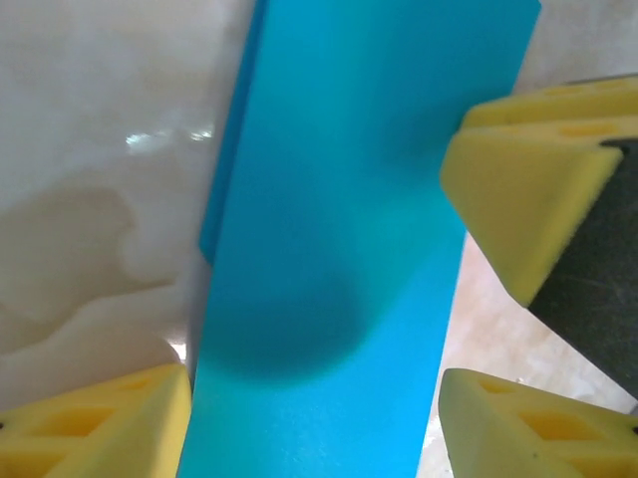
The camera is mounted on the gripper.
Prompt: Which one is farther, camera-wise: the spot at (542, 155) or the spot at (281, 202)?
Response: spot at (281, 202)

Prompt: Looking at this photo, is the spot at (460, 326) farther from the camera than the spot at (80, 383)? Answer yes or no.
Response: Yes

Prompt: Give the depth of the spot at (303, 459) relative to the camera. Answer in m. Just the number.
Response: 0.115

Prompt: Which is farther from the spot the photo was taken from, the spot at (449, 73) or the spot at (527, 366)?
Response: spot at (527, 366)

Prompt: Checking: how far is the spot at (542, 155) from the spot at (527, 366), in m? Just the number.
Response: 0.172

